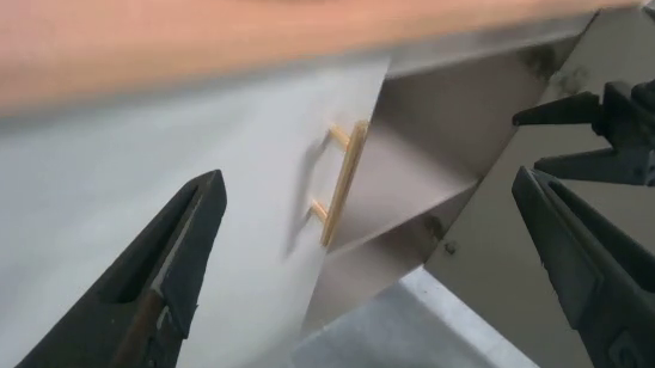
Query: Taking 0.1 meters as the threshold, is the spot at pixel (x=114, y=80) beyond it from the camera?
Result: yes
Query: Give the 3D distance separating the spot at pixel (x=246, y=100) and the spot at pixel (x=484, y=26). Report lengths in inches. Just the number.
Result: 7.3
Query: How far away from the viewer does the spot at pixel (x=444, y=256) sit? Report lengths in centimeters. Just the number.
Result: 82.9
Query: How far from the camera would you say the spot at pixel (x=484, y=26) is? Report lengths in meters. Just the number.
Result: 0.282
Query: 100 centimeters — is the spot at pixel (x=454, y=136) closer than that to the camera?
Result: yes
